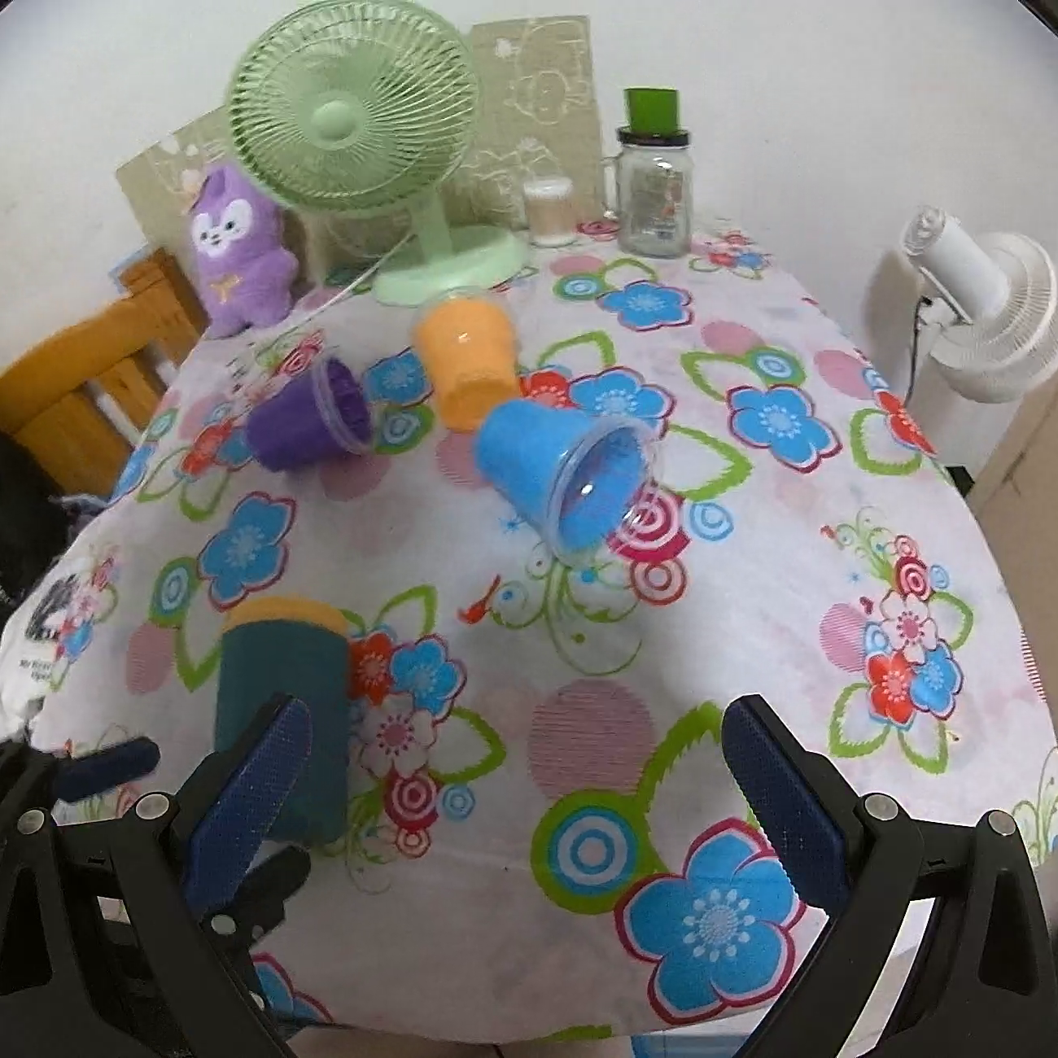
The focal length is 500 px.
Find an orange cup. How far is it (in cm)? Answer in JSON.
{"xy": [462, 336], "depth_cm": 29.7}
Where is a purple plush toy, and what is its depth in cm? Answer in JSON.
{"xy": [245, 269], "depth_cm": 43.7}
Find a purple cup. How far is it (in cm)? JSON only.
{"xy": [317, 417], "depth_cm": 28.5}
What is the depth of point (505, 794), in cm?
20.5
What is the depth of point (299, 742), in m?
0.10
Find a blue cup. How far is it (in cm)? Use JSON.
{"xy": [521, 442], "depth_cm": 24.0}
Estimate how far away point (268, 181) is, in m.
0.30
